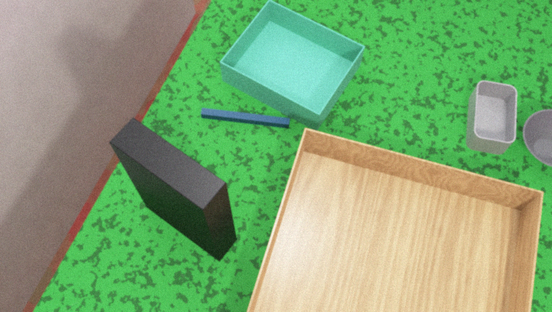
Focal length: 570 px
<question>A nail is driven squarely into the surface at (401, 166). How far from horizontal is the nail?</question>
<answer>0 degrees.</answer>
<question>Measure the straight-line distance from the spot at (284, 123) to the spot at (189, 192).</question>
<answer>286 millimetres.</answer>
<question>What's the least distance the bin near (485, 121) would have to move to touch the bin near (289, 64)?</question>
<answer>174 millimetres.</answer>
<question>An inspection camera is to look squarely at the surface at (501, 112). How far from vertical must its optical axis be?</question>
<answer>0 degrees.</answer>
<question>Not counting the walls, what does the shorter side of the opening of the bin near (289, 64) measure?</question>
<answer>135 millimetres.</answer>
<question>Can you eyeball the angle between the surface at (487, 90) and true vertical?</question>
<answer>0 degrees.</answer>
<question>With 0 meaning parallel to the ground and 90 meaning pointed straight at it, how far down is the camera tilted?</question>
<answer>65 degrees.</answer>
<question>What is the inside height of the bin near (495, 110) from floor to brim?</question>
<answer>37 millimetres.</answer>
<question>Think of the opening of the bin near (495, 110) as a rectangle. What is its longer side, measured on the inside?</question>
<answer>94 millimetres.</answer>
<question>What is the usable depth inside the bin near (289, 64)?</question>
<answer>49 millimetres.</answer>
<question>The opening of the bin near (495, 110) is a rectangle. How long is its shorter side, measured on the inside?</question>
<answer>54 millimetres.</answer>
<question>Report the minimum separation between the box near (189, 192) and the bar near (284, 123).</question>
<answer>122 millimetres.</answer>
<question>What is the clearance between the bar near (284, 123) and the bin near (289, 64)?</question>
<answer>8 millimetres.</answer>
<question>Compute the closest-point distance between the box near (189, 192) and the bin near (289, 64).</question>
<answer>191 millimetres.</answer>
